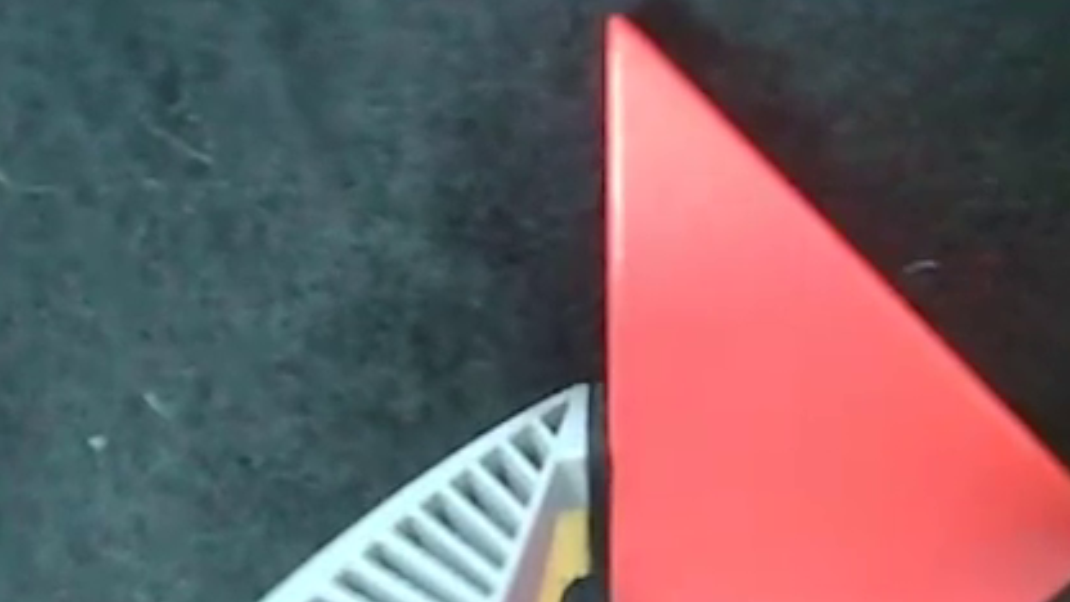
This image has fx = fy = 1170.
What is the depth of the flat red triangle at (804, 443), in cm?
10.8
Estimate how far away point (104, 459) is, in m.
0.12
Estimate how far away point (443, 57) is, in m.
0.10
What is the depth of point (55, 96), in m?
0.10
